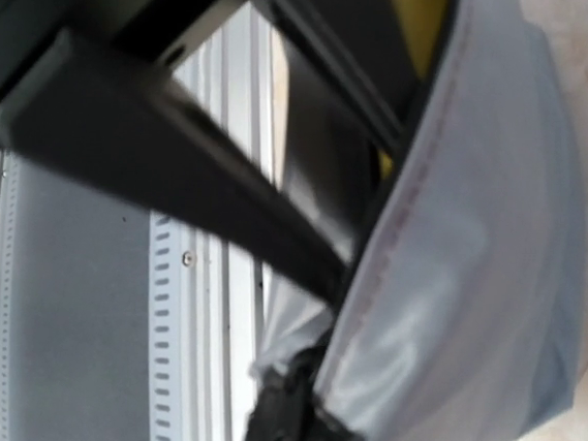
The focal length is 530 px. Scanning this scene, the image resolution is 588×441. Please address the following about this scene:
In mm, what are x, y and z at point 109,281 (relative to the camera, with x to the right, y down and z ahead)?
(-153, 50, 420)

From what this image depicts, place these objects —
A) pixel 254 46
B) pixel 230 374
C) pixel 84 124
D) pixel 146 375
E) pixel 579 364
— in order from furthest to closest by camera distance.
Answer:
pixel 146 375, pixel 254 46, pixel 230 374, pixel 579 364, pixel 84 124

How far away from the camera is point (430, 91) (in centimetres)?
7.8

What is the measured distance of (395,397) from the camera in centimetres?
7.7

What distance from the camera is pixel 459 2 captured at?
80 mm

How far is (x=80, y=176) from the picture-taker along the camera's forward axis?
0.079 meters

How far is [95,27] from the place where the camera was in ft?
0.253

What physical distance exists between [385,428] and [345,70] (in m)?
0.057

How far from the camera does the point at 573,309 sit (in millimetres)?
182

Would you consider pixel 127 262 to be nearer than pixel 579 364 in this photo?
No

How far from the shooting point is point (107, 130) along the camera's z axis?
77 millimetres

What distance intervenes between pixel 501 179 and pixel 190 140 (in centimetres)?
5.2

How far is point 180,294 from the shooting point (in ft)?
1.140

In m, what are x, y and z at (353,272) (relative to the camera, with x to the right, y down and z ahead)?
(0.009, 0.008, 0.079)

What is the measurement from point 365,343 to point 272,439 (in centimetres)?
2.5

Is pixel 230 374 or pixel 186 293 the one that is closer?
pixel 230 374

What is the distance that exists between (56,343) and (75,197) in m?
0.146

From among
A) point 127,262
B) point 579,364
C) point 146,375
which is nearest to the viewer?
point 579,364

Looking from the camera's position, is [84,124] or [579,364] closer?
[84,124]

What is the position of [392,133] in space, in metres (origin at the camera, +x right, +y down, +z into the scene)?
(0.017, -0.015, 0.088)

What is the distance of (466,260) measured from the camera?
3.14 inches

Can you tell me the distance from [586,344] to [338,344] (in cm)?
14.3

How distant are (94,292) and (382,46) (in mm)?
411
